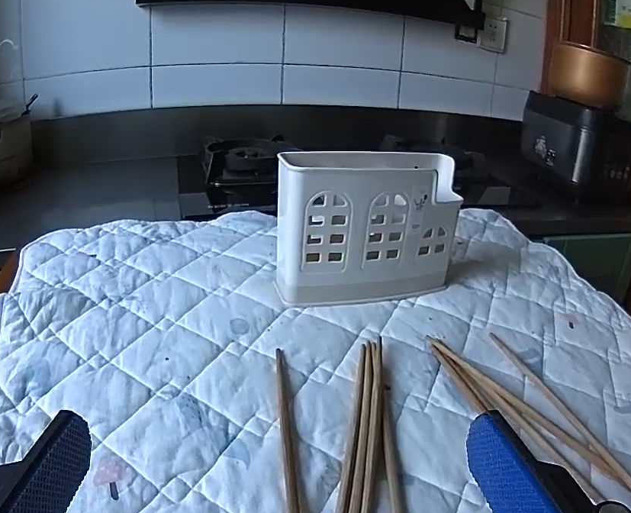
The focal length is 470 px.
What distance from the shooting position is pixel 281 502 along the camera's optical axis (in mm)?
261

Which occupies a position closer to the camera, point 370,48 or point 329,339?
point 329,339

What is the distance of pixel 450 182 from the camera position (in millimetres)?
509

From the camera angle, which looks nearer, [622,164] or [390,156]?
[390,156]

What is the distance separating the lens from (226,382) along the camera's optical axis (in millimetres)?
360

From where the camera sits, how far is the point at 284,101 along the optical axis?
3.836 feet

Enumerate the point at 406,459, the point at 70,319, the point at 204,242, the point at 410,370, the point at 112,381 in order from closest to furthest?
the point at 406,459 → the point at 112,381 → the point at 410,370 → the point at 70,319 → the point at 204,242

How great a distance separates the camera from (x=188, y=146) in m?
1.12

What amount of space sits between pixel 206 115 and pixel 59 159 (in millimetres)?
382

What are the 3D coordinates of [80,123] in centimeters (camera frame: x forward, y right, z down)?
(100.6, -56.0, -33.0)

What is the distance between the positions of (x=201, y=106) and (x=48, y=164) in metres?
0.41

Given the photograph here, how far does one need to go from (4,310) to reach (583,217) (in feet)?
3.49

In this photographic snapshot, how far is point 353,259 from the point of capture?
46.8 cm

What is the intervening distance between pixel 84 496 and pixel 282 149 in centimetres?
82.5

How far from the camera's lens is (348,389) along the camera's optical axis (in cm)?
36.4

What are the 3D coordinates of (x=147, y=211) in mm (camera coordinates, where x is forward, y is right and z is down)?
(756, -281, -79)

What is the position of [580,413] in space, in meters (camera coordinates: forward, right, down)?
(0.342, 0.230, 0.130)

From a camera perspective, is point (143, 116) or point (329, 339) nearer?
point (329, 339)

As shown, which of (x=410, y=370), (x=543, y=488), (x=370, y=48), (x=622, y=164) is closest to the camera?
(x=543, y=488)

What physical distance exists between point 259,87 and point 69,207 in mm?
587

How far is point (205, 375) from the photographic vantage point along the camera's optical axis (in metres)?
0.36

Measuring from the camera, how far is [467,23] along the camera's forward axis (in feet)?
3.72

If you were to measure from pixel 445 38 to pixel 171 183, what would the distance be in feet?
2.85
